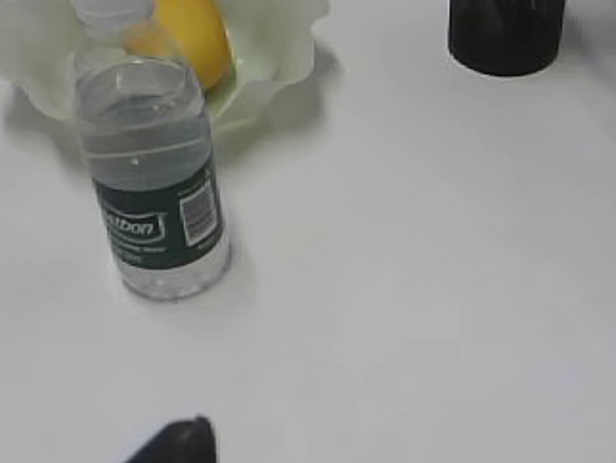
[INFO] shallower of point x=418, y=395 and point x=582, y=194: point x=418, y=395
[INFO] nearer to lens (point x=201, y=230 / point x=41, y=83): point x=201, y=230
